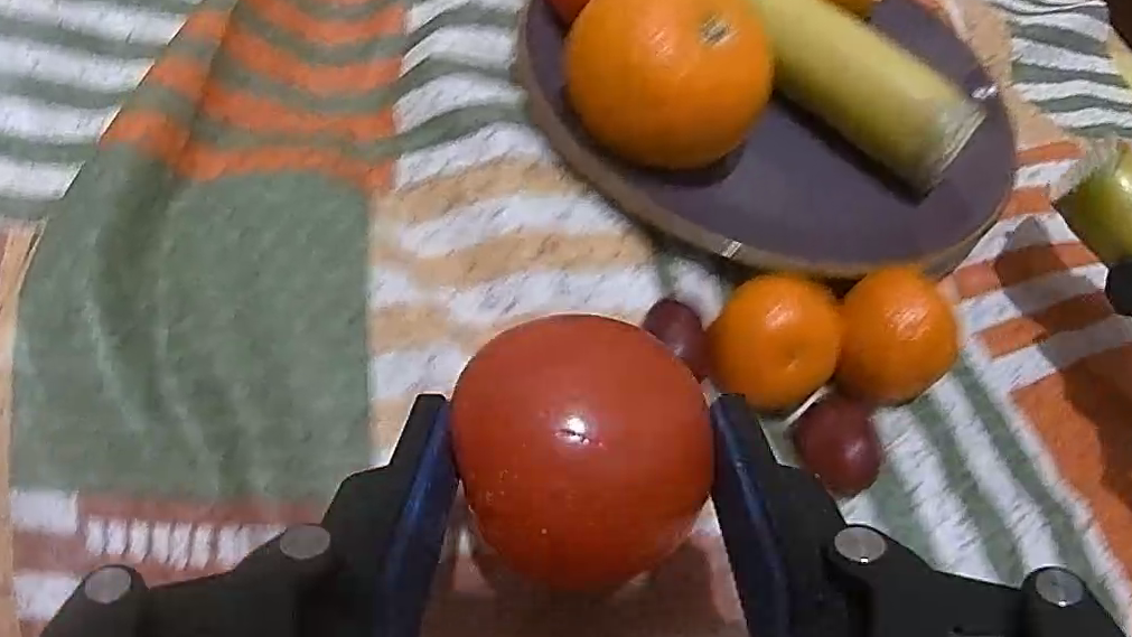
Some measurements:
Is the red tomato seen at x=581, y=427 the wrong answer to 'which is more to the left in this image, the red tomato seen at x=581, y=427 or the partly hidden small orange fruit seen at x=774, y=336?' no
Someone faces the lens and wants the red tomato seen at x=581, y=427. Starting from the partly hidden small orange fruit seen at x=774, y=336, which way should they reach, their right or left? right
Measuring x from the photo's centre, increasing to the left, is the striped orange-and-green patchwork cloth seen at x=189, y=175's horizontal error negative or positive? positive
